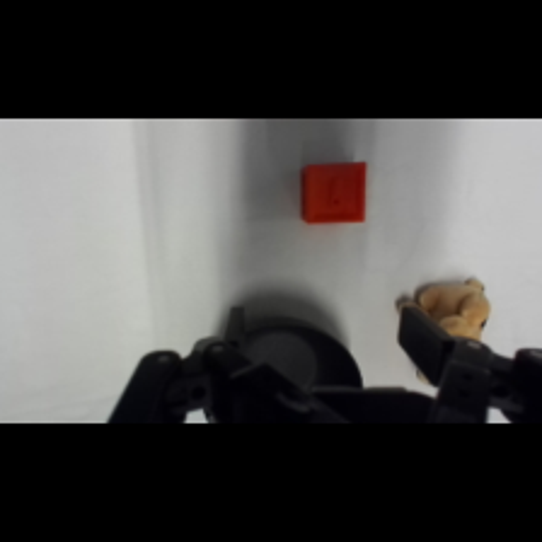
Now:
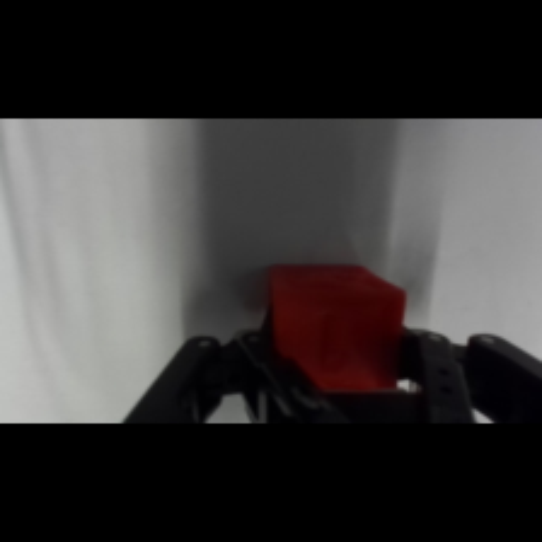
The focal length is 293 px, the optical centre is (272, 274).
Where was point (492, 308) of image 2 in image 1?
[413, 199]
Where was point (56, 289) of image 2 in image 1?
[186, 183]
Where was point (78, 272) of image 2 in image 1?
[197, 174]
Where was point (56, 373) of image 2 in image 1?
[183, 229]
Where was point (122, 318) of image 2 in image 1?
[217, 200]
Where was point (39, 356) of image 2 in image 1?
[175, 220]
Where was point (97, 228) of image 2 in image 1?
[208, 151]
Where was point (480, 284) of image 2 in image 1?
[406, 185]
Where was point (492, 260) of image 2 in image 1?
[412, 171]
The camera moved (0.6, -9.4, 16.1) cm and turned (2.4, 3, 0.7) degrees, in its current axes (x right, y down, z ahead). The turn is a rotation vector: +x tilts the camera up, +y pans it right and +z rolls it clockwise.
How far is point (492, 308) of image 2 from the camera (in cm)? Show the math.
Match in image 1: (413, 199)
Lens distortion: small
Without the rotation = (413, 199) rotated by (-2.4, -3, -0.7) degrees = (392, 212)
Shift in x = 392 - 492 = -100 px
Pixels from centre = 392 - 272 = 120 px
Depth = (focal length * move right - pixels from centre * move ahead) / shift = (293 * 0.6 - 120 * 16.1) / (-100) = (175.8 - 1932) / (-100) = -1756.2 / (-100) = 17.6 cm
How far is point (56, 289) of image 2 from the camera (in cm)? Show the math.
Match in image 1: (186, 183)
Lens distortion: small
Without the rotation = (186, 183) rotated by (-2.4, -3, -0.7) degrees = (169, 196)
Shift in x = 169 - 56 = 113 px
Pixels from centre = 169 - 272 = -103 px
Depth = (focal length * move right - pixels from centre * move ahead) / shift = (293 * 0.6 - (-103) * 16.1) / 113 = (175.8 - (-1658.3)) / 113 = 1834.1 / 113 = 16.2 cm
